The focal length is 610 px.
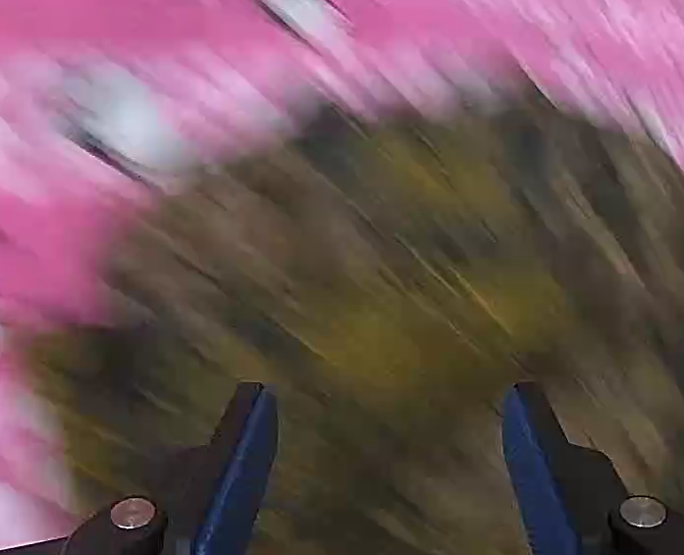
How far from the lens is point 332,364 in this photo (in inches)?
8.61

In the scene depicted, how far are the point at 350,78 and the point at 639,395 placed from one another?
20.8cm

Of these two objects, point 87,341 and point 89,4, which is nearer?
point 87,341

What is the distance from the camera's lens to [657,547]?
0.212 feet

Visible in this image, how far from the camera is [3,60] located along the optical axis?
0.739 feet

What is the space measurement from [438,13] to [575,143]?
0.12m

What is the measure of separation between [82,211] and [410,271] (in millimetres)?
134

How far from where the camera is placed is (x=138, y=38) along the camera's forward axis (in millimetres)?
261

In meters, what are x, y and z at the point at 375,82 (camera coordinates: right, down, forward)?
(0.016, -0.099, 0.299)

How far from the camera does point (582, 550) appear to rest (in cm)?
6.9

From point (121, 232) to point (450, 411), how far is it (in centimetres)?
14.2

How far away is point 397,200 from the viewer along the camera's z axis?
0.27 metres

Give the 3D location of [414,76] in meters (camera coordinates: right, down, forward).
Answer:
(0.038, -0.106, 0.309)

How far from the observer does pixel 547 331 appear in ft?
0.83

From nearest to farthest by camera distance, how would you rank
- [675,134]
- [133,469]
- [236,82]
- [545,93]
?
[133,469] → [236,82] → [545,93] → [675,134]

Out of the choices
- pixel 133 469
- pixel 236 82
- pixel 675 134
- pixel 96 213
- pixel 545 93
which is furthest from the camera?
pixel 675 134

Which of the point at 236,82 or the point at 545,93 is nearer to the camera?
the point at 236,82

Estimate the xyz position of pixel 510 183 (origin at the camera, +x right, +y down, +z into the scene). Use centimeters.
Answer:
(8.4, -4.7, 29.3)

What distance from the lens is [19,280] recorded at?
199mm

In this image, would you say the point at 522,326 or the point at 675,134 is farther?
the point at 675,134

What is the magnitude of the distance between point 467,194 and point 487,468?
13.0 centimetres

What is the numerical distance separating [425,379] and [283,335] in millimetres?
55

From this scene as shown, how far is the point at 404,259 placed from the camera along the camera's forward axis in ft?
0.82
